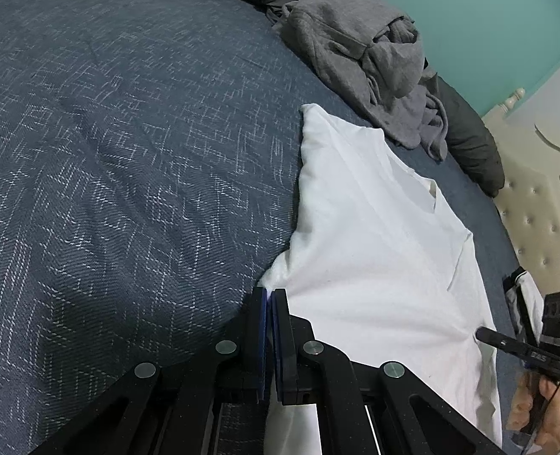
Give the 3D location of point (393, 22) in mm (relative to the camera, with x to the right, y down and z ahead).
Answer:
(238, -414, 371)

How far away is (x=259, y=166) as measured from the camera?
181mm

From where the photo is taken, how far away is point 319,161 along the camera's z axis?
0.679 feet

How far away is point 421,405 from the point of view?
5.2 centimetres

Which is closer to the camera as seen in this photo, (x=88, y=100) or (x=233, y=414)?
(x=233, y=414)

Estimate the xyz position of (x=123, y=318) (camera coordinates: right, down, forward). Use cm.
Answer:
(-6.3, 3.7, 8.8)

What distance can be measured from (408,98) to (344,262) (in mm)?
599

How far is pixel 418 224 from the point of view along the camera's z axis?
0.987 feet

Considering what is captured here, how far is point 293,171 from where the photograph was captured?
0.201 meters

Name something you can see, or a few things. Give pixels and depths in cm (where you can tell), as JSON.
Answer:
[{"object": "dark blue patterned bedspread", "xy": [96, 169], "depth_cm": 10.8}, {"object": "cream tufted headboard", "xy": [550, 208]}]

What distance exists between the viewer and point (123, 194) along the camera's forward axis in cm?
11.2

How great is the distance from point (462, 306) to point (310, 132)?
30.2cm

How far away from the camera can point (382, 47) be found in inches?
14.37

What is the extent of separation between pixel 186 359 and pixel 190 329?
0.045 ft

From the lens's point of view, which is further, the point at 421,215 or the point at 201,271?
the point at 421,215

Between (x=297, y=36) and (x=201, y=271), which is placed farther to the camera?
(x=297, y=36)

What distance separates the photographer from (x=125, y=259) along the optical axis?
0.328 feet

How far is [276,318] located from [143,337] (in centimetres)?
5.6
